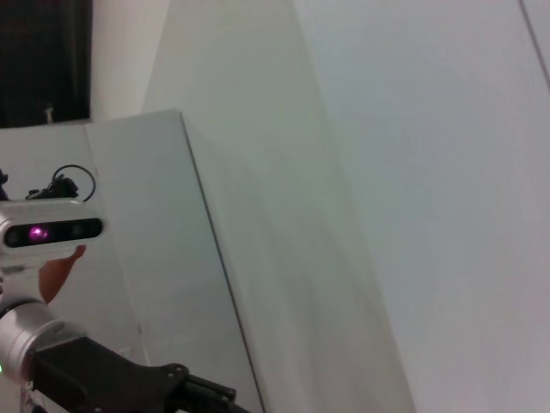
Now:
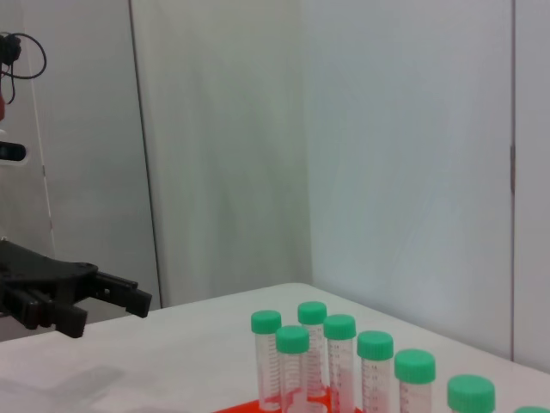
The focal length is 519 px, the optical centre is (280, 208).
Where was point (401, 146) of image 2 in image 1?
[485, 277]
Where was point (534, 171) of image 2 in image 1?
out of view
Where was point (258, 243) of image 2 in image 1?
[359, 384]
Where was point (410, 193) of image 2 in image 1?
[511, 329]
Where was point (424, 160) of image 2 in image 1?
[515, 291]
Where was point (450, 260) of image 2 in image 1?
out of view
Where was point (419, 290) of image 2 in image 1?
out of view
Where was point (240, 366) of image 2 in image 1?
out of view
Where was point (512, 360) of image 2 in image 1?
out of view
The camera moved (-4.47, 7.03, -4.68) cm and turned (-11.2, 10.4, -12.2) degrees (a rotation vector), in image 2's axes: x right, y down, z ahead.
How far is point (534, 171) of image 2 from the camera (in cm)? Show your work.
Same point in image 1: out of view, so can't triangulate
Estimated depth ~ 50.5 cm
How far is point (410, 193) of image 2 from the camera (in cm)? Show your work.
Same point in image 1: (511, 329)
Lens distortion: small
Without the rotation = (511, 329) rotated by (11.2, -10.4, 12.2) degrees = (383, 254)
Disparity in y = 254 - 193 = 61 px
Pixels from centre = 254 - 208 = 46 px
Depth = (focal length * move down - pixels from centre * move ahead) / disparity = (519 * 7.03 - 46 * (-4.68)) / 61 = (3648.57 - (-215.28)) / 61 = 3863.85 / 61 = 63.3 cm
